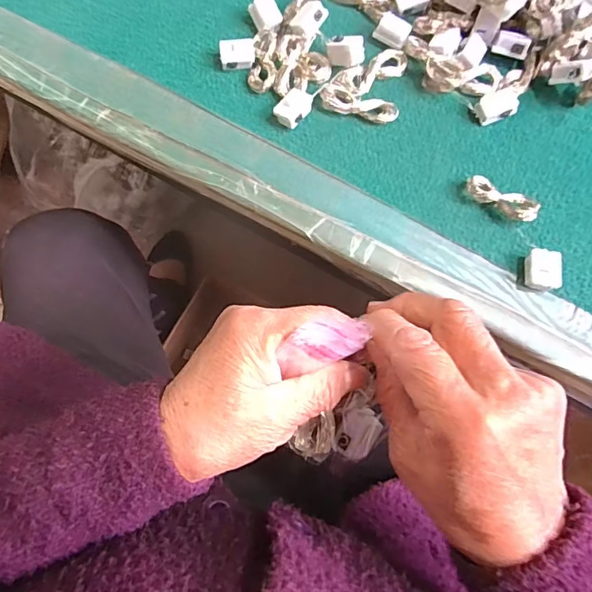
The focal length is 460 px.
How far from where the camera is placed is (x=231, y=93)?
0.377m

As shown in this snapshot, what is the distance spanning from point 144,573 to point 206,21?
408 millimetres

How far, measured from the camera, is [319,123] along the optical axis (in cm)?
38.0

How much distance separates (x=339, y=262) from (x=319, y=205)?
4.7 centimetres

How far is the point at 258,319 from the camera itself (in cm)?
21.7

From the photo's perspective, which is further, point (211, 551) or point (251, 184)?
point (251, 184)

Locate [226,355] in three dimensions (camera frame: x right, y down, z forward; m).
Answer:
(-0.033, 0.027, 0.212)

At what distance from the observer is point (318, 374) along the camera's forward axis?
0.762 feet

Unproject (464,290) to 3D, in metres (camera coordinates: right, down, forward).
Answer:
(0.121, -0.004, 0.359)

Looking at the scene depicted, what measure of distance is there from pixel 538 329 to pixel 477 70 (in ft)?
0.694

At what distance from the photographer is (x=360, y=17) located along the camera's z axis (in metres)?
0.414

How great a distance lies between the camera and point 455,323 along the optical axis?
0.223 m

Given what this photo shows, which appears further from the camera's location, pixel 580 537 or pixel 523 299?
pixel 523 299

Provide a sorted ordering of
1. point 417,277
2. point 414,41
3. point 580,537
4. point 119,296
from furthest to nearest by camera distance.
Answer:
point 119,296 > point 414,41 > point 417,277 > point 580,537

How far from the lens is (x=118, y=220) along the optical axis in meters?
0.785

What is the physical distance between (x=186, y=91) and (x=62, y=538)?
328 millimetres

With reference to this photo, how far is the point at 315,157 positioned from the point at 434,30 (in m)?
0.147

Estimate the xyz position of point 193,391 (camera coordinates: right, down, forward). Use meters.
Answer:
(-0.049, 0.044, 0.211)

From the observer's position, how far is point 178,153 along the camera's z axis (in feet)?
1.157

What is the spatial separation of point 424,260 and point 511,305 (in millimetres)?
71

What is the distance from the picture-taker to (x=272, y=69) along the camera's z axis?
1.233 ft

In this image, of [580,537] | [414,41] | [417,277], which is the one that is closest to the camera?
[580,537]

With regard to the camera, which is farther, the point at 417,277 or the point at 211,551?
the point at 417,277
